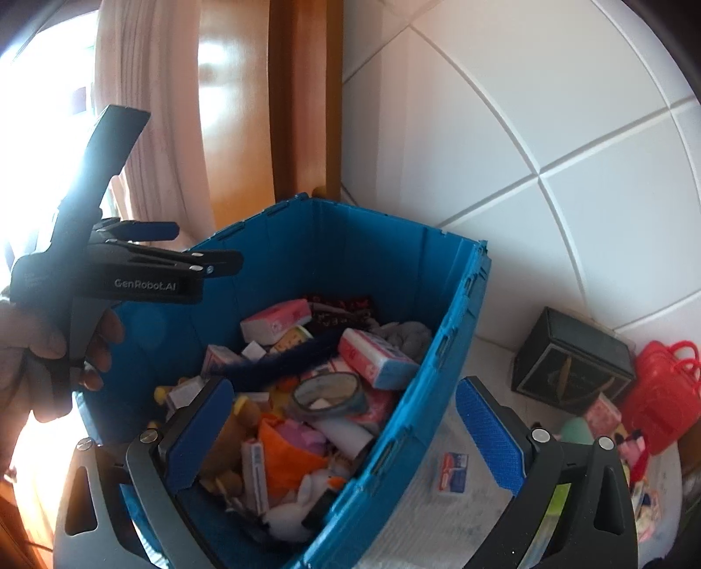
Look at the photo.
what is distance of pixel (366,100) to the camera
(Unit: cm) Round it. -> roughly 48 centimetres
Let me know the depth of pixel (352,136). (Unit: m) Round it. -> roughly 0.55 metres
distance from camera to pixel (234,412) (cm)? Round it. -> roughly 32 centimetres
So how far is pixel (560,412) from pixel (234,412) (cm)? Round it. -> roughly 68 centimetres
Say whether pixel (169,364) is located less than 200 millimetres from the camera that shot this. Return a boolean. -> false
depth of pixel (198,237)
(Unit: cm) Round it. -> roughly 122 centimetres
